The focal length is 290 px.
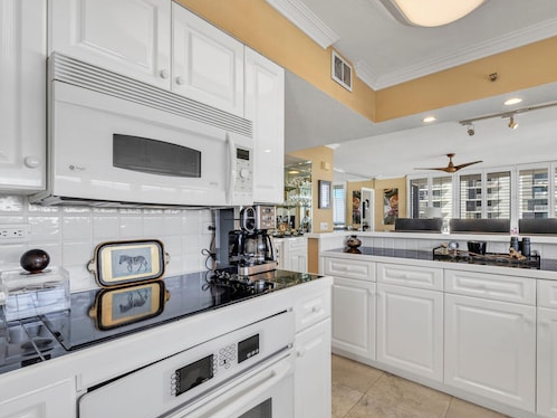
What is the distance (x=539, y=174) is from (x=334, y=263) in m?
7.23

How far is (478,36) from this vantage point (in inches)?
79.4

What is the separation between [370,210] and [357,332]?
24.0ft

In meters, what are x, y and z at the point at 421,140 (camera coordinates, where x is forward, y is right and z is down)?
(4.78, 2.40, -1.14)

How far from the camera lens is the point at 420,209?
8.59 m

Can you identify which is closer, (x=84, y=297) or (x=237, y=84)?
(x=84, y=297)

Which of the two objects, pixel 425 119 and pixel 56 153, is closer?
pixel 56 153

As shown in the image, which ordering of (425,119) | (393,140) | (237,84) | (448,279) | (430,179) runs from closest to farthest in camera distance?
(237,84), (448,279), (425,119), (393,140), (430,179)

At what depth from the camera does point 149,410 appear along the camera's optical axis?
784 mm

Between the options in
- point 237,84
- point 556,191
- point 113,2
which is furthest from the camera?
point 556,191

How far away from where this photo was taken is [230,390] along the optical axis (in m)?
1.00

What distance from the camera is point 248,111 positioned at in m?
1.53

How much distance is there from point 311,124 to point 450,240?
1643 millimetres

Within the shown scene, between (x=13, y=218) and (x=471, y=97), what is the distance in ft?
9.34

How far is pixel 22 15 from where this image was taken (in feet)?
2.97

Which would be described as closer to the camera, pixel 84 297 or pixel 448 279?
pixel 84 297

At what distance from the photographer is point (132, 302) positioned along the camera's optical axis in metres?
1.12

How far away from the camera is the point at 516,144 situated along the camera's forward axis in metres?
5.12

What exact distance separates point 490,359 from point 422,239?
109 centimetres

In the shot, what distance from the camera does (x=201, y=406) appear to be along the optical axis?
0.92 meters

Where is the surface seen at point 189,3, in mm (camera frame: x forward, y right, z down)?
(1336, -398, -918)

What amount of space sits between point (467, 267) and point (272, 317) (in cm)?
150

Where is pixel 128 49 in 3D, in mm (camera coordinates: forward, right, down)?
(1099, -550, -585)
